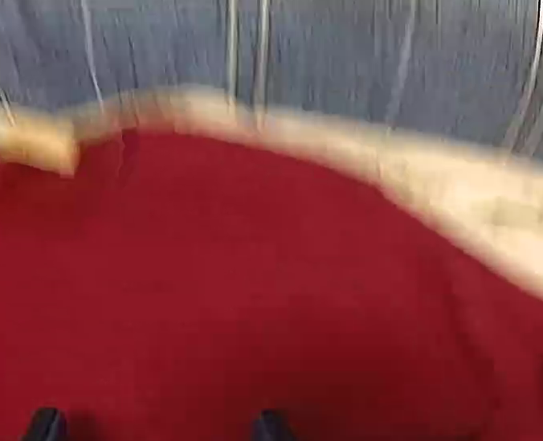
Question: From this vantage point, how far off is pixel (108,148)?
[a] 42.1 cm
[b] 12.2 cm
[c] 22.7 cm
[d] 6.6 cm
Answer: [c] 22.7 cm

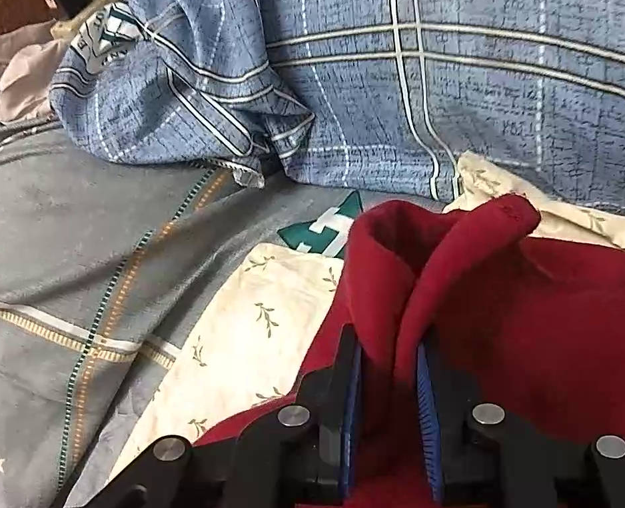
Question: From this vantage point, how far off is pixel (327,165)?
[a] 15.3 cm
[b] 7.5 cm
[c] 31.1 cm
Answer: [c] 31.1 cm

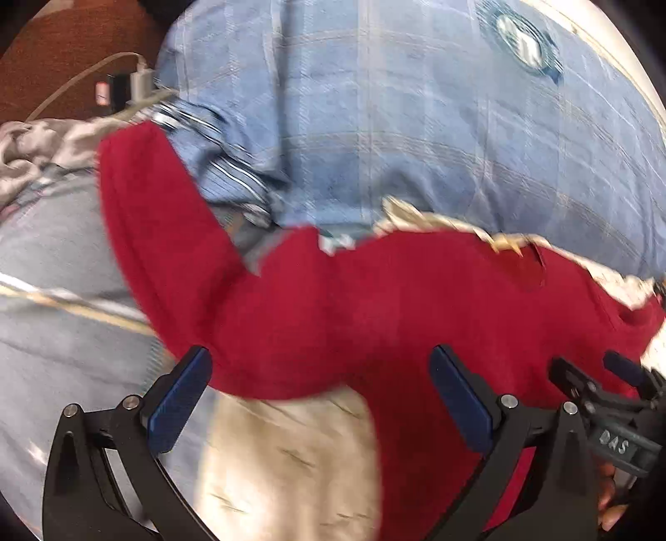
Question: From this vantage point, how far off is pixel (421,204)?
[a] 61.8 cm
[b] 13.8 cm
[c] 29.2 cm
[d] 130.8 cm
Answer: [c] 29.2 cm

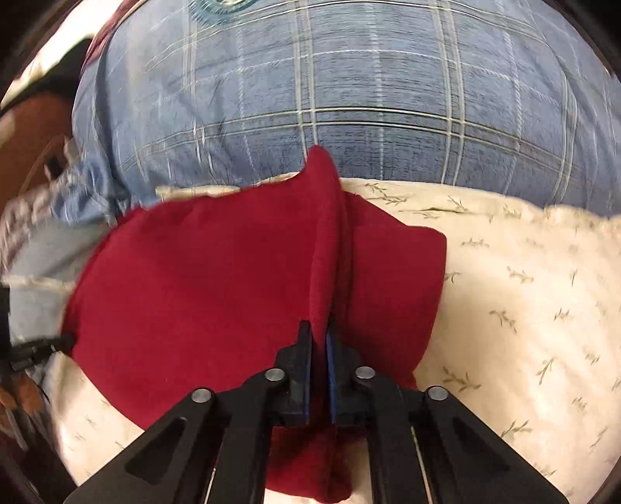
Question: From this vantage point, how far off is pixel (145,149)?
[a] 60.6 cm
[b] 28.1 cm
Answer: [b] 28.1 cm

